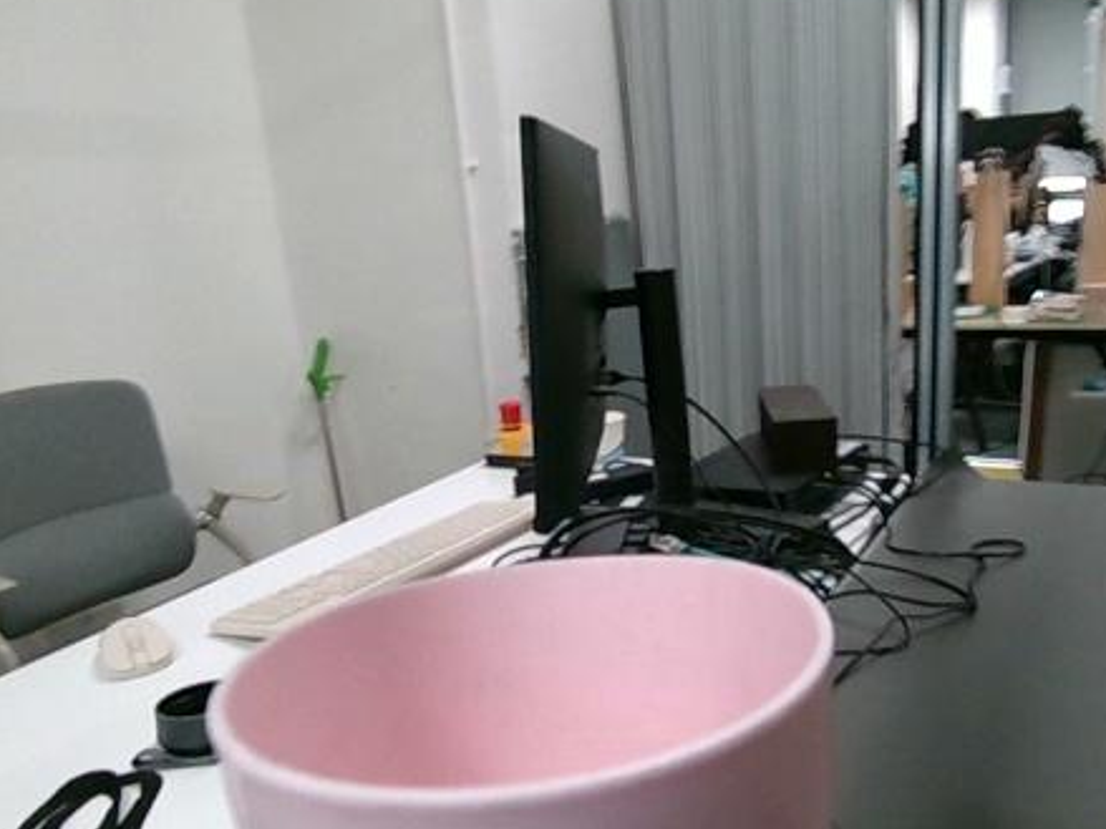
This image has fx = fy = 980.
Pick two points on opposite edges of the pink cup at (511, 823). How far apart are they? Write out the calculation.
Physical size ~ 6.3 cm
Endpoints: (238, 823), (830, 823)
Size in pixels = 830 - 238 = 592 px
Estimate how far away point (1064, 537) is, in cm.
109.6
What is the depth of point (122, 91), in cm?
213.6
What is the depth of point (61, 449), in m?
1.88
